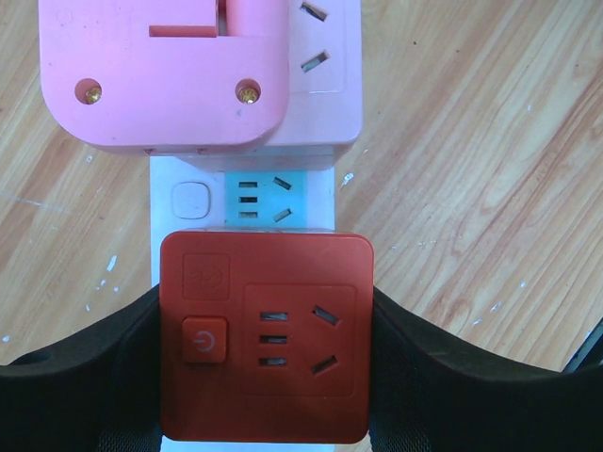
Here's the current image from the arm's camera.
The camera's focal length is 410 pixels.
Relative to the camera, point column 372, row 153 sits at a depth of 20.0 centimetres.
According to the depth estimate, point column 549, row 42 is 20.0 centimetres from the camera.
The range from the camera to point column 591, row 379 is 4.3 centimetres.
